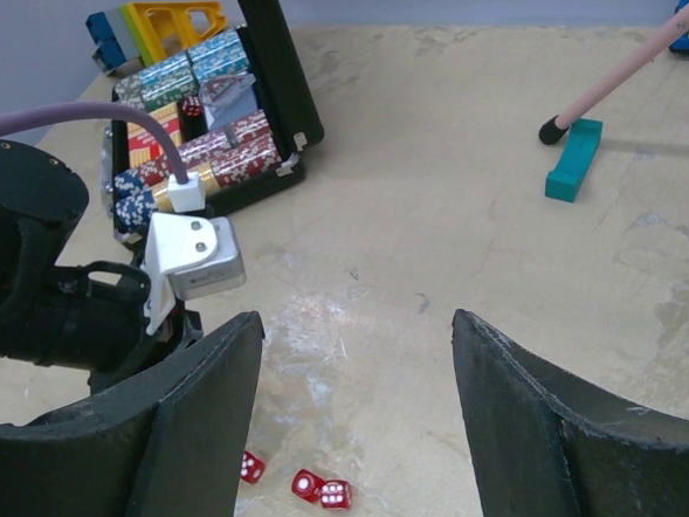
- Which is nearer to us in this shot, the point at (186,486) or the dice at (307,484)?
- Between the point at (186,486) and the dice at (307,484), the one more in the foreground is the point at (186,486).
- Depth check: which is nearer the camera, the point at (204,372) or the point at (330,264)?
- Between the point at (204,372) and the point at (330,264), the one more in the foreground is the point at (204,372).
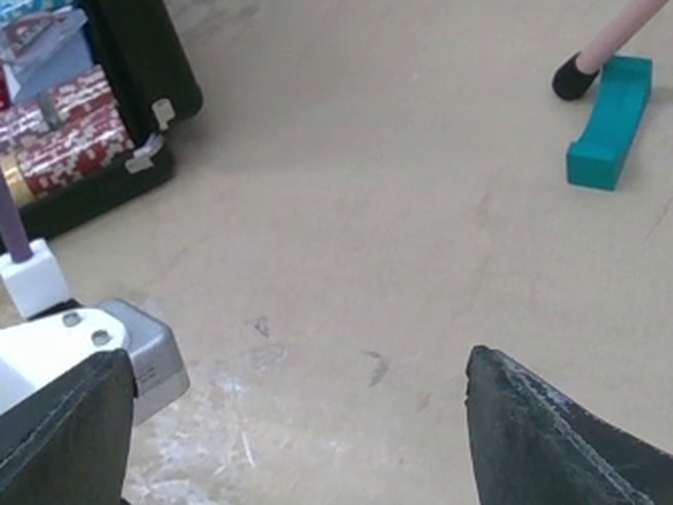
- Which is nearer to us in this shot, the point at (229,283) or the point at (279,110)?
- Between the point at (229,283) and the point at (279,110), the one more in the foreground is the point at (229,283).
